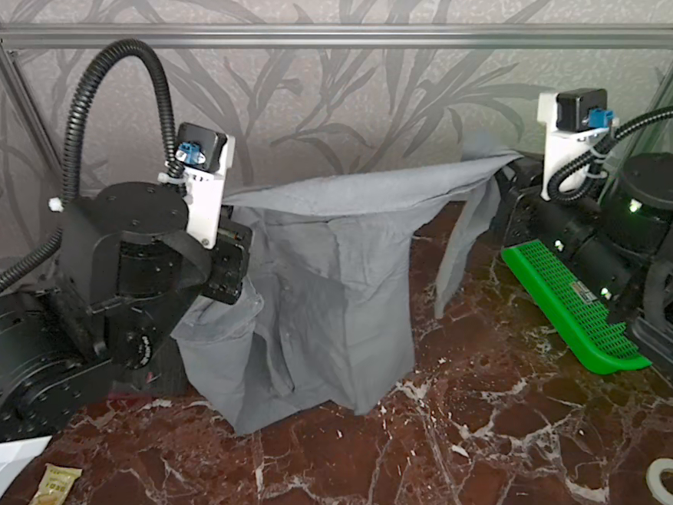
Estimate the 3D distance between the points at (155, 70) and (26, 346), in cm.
19.1
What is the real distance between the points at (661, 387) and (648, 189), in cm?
73.4
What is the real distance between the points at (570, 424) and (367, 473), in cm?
34.7
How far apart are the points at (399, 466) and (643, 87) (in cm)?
83.7
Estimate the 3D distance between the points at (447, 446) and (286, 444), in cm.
25.6
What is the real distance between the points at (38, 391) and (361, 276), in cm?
43.3
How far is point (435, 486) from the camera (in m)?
0.859
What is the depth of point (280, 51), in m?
1.022
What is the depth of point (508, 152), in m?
0.559
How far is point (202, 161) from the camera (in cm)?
41.8
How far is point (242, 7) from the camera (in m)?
0.954
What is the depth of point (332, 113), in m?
1.126
